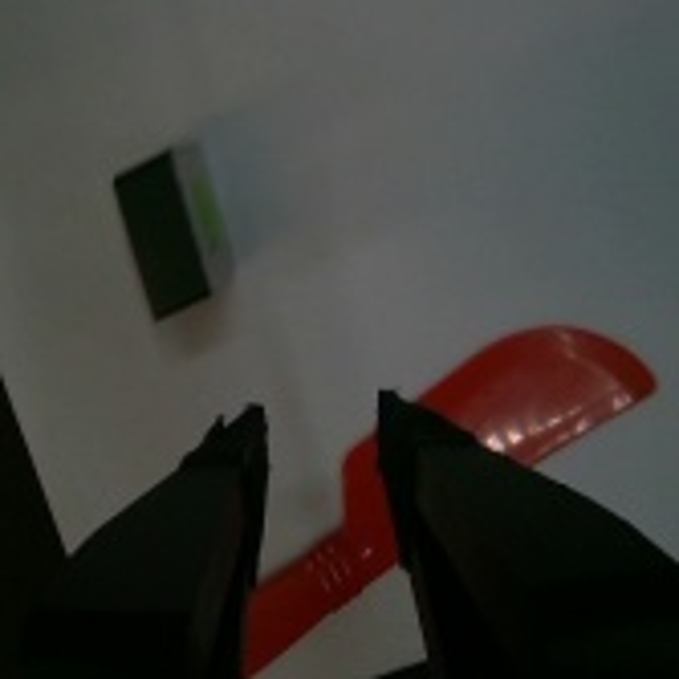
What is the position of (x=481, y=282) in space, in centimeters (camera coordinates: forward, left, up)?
(23.1, -5.0, 1.5)

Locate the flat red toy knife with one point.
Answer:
(481, 424)

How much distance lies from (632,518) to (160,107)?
0.208 metres

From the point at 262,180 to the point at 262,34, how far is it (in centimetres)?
3.7

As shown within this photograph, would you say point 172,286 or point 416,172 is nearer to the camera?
point 172,286

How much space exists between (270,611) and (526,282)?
13.7cm

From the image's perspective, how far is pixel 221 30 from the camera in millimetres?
216

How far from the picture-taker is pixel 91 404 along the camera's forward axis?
242 millimetres

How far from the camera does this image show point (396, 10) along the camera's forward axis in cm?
21.4

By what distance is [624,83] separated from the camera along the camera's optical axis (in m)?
0.218

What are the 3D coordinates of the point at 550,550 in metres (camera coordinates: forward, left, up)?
(0.082, -0.027, -0.020)

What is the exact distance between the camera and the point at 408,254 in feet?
0.752

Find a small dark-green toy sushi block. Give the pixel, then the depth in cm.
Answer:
[168, 233], 19.4 cm

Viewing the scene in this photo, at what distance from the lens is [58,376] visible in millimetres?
240

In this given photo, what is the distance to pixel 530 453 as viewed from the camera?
0.793 feet

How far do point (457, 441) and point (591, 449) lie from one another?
14.6 cm

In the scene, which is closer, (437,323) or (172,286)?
(172,286)

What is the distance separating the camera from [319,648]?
26.0 centimetres

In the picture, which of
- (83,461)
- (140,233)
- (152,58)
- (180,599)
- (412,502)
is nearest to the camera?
(180,599)
